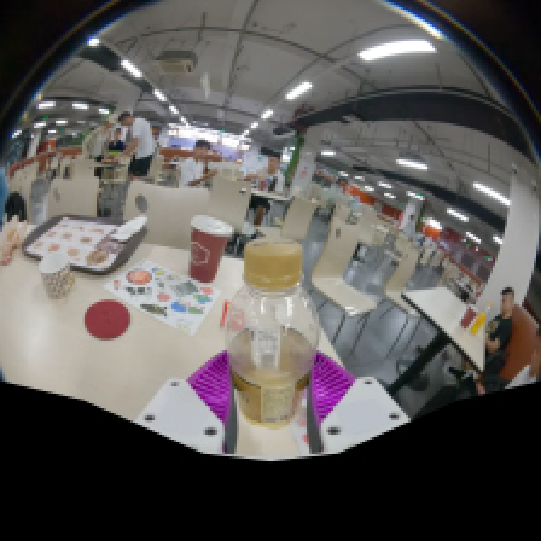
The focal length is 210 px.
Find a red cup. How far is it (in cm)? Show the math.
Pixel: (211, 247)
Opposite edges: (192, 248), (224, 249)
Size in pixels = √((224 − 192)² + (249 − 248)²) = 32 px
Physical size ≈ 6.4 cm
Depth = focal length × physical size / size in pixels = 210 × 6.4 / 32 = 42.0 cm
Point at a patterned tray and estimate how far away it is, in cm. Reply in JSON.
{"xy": [165, 295], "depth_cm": 35.9}
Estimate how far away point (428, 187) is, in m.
5.152
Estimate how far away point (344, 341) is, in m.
1.678
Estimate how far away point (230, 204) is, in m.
1.633
